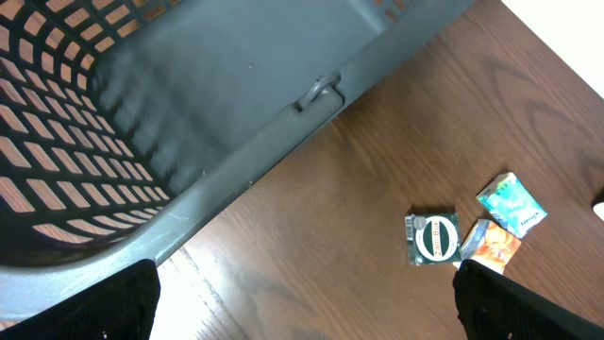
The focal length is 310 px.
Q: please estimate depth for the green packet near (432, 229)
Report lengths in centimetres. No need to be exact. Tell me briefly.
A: The z-distance from the camera to the green packet near (432, 229) is 39 centimetres.
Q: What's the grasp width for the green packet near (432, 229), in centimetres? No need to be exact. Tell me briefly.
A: The green packet near (432, 229) has a width of 7 centimetres.
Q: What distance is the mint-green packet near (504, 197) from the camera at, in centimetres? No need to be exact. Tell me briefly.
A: The range from the camera to the mint-green packet near (504, 197) is 39 centimetres.
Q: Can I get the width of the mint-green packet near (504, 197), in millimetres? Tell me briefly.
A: To grasp the mint-green packet near (504, 197), the gripper must open about 52 millimetres.
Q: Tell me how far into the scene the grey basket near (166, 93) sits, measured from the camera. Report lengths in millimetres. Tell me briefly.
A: Seen from the camera, the grey basket near (166, 93) lies at a depth of 395 millimetres.
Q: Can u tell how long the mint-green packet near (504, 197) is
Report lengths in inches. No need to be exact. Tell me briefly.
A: Physically, the mint-green packet near (504, 197) is about 3 inches in length.
